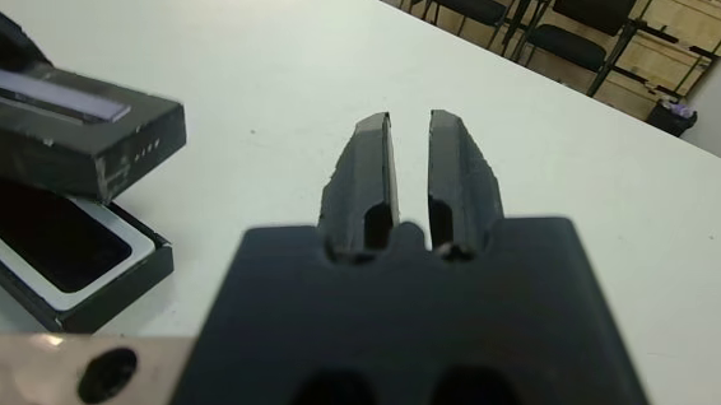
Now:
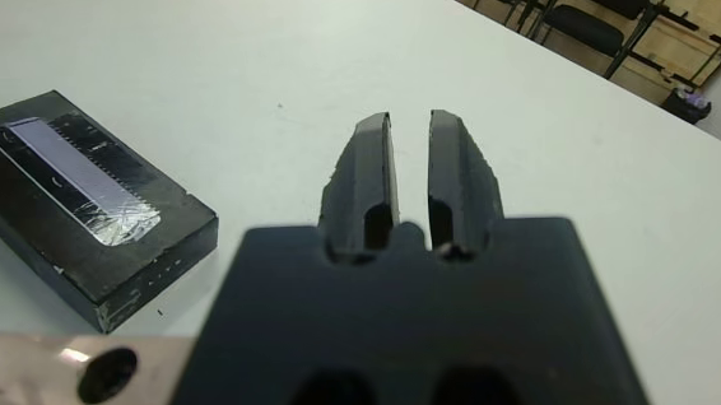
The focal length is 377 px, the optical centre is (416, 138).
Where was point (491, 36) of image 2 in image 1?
[469, 57]
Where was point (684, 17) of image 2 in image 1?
[663, 30]
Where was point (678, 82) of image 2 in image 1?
[662, 93]
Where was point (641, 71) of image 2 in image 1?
[625, 85]
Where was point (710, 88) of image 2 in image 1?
[694, 98]
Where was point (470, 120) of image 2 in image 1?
hidden
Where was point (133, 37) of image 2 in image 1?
[114, 73]
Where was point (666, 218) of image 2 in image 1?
[646, 225]
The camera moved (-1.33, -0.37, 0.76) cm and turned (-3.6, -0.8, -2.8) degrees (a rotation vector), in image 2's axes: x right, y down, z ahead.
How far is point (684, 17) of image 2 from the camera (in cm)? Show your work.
Match in image 1: (663, 30)
Lens distortion: small
With the camera's turn undone = (663, 30) rotated by (3.6, 0.8, 2.8) degrees = (681, 16)
Disparity in x = 681 - 684 = -3 px, too small to triangulate
Depth ≈ 216.3 cm
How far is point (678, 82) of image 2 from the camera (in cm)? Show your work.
Match in image 1: (662, 93)
Lens distortion: small
With the camera's turn undone = (662, 93) rotated by (3.6, 0.8, 2.8) degrees = (674, 81)
Disparity in x = 674 - 678 = -4 px, too small to triangulate
Depth ≈ 227.5 cm
